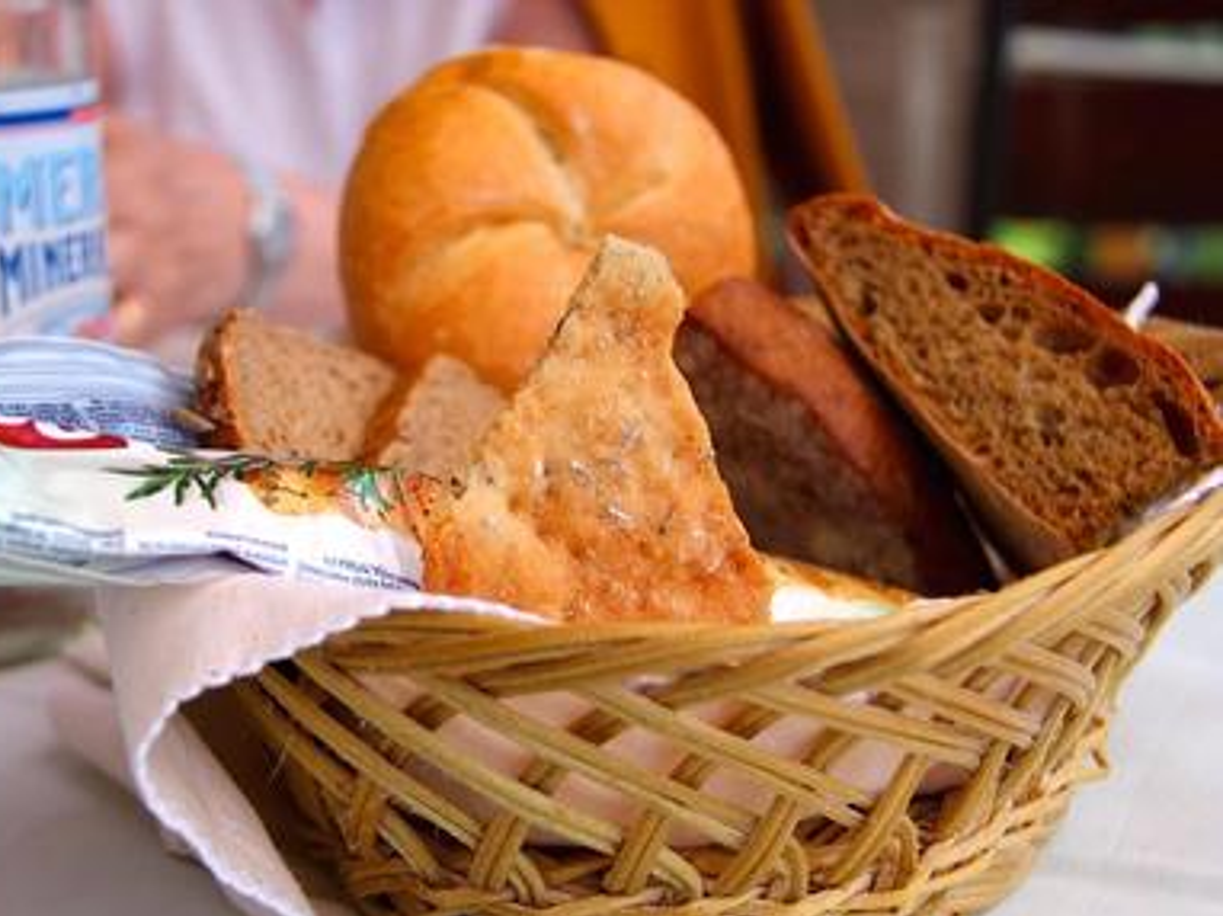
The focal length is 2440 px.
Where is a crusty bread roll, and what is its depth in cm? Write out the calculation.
Position in the image: (526, 203)
Endpoints: (340, 264), (718, 139)
Apparent size = √((718 − 340)² + (264 − 139)²) = 398 px
True size ≈ 10.4 cm
Distance from the camera = focal length × true size / apparent size = 2440 × 10.4 / 398 = 63.8 cm
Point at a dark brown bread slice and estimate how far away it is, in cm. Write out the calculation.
Position in the image: (821, 446)
Endpoints: (693, 305), (952, 594)
Apparent size = √((952 − 693)² + (594 − 305)²) = 388 px
True size ≈ 8.9 cm
Distance from the camera = focal length × true size / apparent size = 2440 × 8.9 / 388 = 56.0 cm
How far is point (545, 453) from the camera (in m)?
0.46
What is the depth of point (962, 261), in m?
0.54
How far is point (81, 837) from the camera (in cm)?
52.2
